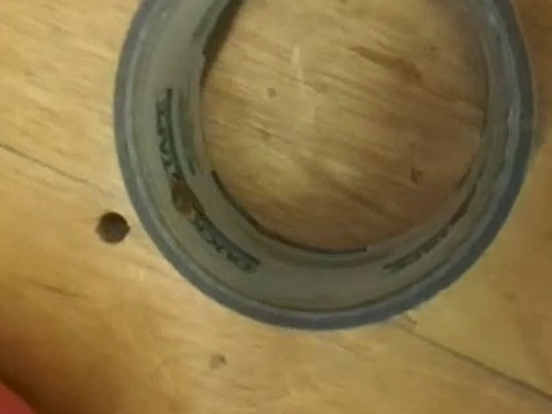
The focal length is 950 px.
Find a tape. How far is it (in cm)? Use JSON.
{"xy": [288, 283], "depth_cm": 22.8}
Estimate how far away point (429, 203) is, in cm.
24.9
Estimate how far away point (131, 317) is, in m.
0.280
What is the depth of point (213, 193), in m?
0.251
